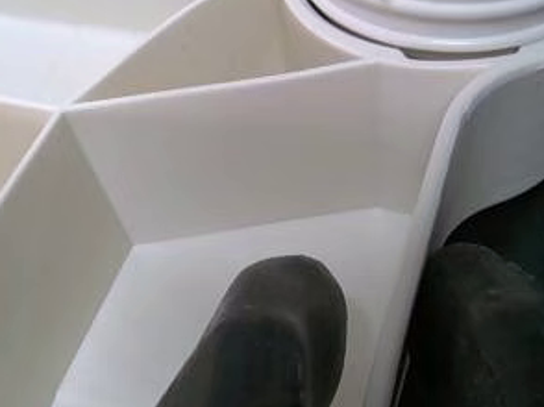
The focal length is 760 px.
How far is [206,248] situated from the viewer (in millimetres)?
146

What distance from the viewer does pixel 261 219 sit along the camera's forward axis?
144mm

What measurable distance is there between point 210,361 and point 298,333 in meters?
0.010

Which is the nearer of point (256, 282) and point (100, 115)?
point (256, 282)

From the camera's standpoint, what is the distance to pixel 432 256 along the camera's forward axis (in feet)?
0.326

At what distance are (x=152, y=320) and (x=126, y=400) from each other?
0.61 inches

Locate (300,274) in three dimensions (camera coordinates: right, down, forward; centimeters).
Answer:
(0.3, 0.8, 9.0)

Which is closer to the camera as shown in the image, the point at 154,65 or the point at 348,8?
the point at 348,8

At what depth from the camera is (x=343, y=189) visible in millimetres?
137

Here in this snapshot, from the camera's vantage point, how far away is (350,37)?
0.126 meters

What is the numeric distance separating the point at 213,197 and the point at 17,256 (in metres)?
0.036

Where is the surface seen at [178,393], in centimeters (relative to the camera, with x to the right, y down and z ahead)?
(-0.9, 1.7, 6.9)

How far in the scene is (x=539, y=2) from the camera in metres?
0.112

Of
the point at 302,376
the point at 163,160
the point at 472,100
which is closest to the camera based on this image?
the point at 302,376

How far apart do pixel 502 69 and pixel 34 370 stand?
9.2 centimetres

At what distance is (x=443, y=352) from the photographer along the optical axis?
80 millimetres

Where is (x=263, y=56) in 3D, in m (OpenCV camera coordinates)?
(-0.002, -0.029, 0.151)

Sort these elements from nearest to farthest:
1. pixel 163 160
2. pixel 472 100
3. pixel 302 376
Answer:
pixel 302 376 < pixel 472 100 < pixel 163 160

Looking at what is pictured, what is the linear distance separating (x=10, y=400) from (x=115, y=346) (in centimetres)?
2.0

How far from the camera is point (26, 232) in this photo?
130mm

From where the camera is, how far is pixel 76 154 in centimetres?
14.2

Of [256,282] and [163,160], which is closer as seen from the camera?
[256,282]

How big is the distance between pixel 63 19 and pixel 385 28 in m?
0.110
